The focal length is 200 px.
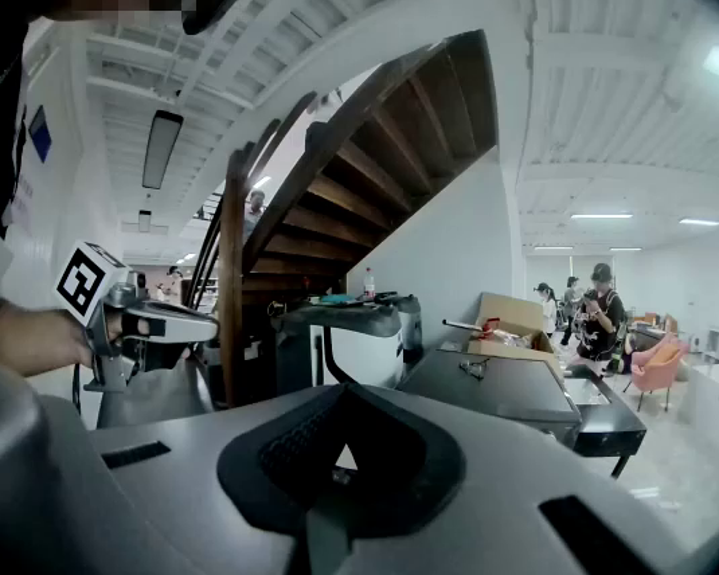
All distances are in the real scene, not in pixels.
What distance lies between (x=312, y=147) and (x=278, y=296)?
157.2 centimetres

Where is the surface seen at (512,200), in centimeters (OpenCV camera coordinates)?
(175.9, -97.6, 189.8)

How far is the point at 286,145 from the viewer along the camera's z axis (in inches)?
47.64

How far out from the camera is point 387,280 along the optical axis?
7.347 ft

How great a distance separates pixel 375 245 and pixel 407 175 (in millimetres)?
863

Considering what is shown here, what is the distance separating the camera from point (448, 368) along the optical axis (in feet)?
2.709

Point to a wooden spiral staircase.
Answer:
(328,164)

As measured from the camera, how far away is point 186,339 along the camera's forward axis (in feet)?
0.590

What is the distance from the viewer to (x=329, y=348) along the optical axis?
93.7 centimetres

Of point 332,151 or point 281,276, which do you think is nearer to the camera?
point 332,151

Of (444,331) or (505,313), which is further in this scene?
(444,331)

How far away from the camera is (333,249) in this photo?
6.649 feet

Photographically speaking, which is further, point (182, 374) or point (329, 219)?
point (182, 374)

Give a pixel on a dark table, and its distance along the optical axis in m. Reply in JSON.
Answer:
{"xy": [503, 384], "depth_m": 0.629}

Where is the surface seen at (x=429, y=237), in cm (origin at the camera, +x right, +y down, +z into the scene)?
(72.1, -51.5, 199.1)

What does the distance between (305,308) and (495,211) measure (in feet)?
6.274

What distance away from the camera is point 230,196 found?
4.530 ft

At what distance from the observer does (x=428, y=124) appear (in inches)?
43.14

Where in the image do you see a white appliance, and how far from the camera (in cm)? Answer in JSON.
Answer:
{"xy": [356, 345], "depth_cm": 91.1}

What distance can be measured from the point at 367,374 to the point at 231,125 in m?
2.152
